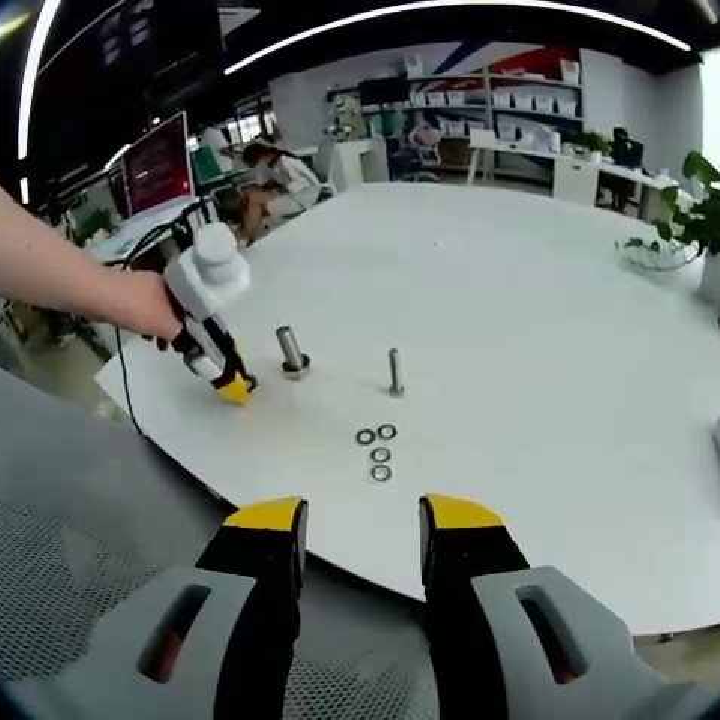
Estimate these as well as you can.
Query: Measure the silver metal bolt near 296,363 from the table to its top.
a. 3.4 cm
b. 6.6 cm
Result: b
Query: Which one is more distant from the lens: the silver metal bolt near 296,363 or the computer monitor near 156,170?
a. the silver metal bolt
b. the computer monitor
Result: b
